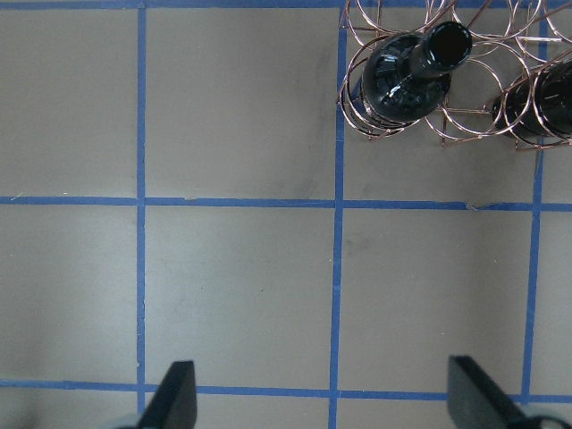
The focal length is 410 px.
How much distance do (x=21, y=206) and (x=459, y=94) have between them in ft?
1.83

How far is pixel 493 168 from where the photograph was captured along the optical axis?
0.49 meters

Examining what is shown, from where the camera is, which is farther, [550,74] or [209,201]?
[209,201]

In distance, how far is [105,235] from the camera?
1.698 ft

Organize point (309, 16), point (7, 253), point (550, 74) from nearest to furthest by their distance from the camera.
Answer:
point (550, 74) < point (309, 16) < point (7, 253)

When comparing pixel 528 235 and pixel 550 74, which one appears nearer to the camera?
pixel 550 74

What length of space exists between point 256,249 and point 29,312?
30.6 centimetres

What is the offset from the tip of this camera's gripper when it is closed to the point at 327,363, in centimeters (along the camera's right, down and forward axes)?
(3.5, 13.0, 35.8)

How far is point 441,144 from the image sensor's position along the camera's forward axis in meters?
0.49

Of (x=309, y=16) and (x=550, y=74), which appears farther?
(x=309, y=16)

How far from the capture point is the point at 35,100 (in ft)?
1.67

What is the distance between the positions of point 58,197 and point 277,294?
11.82 inches

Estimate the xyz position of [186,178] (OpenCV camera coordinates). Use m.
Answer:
(-0.129, -0.041, 0.509)

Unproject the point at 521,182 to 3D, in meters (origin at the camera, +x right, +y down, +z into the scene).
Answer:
(0.276, -0.035, 0.495)

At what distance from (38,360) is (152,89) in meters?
0.38

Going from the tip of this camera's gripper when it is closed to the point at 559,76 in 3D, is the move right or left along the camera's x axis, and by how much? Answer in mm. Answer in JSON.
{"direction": "right", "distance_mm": 221}

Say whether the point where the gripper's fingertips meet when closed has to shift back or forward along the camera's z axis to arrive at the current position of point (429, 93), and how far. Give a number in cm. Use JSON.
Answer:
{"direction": "forward", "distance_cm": 15.9}

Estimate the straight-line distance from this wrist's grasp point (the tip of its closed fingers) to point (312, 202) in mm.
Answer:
354

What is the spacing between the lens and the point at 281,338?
518 millimetres

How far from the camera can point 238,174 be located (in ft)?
1.66

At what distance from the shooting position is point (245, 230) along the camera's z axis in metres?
0.51

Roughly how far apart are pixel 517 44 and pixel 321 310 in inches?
15.57

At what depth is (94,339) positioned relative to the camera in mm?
527

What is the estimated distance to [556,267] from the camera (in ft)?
1.64

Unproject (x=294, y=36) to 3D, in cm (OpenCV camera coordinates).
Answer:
(0.4, -21.0, 49.4)

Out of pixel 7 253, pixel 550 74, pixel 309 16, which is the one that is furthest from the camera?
pixel 7 253

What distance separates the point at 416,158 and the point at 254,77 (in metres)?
0.22
